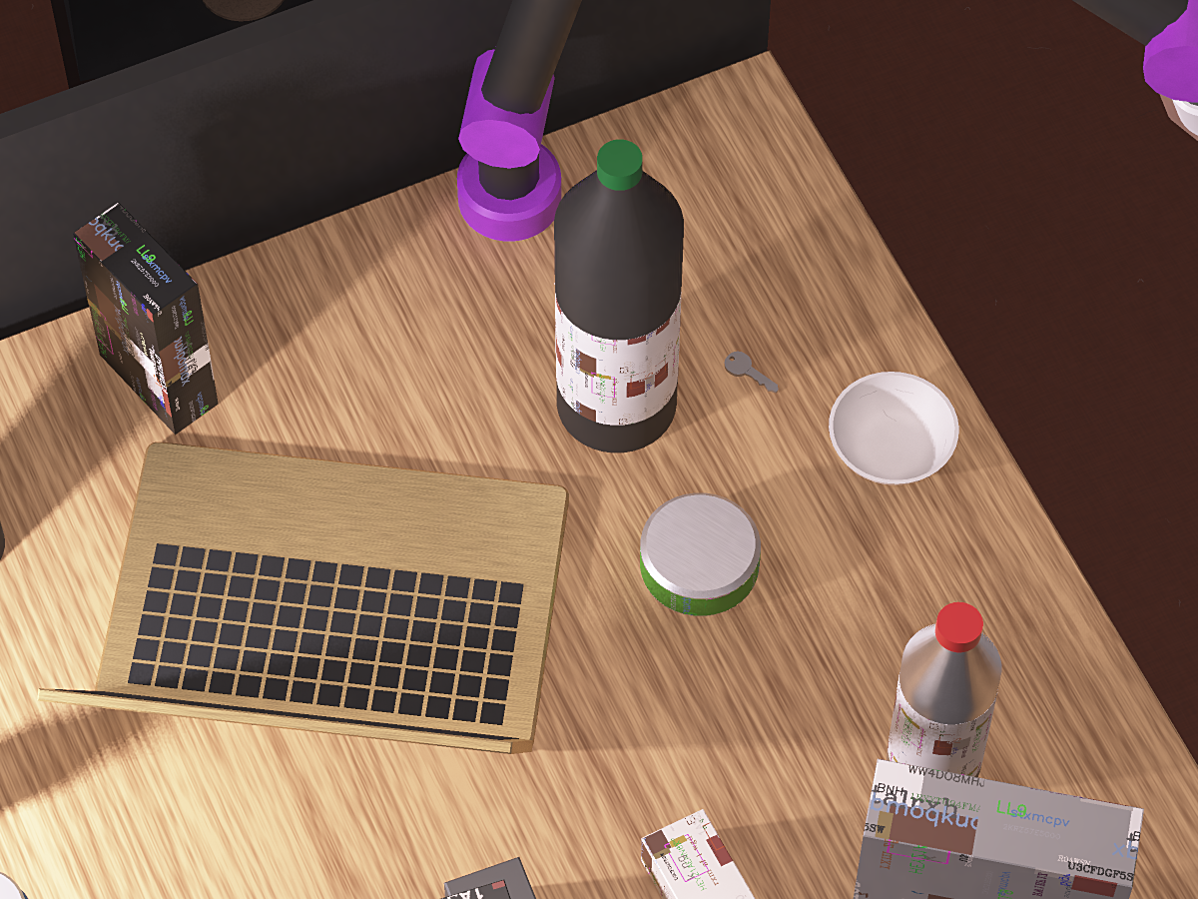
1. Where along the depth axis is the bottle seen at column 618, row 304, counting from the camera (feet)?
8.1 feet
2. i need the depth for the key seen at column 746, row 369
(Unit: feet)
8.8 feet
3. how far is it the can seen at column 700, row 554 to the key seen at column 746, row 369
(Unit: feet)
0.6 feet
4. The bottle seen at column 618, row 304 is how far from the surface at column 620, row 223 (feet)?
0.2 feet
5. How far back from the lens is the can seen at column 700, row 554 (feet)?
8.4 feet
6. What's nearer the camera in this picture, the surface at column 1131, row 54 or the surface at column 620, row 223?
the surface at column 620, row 223
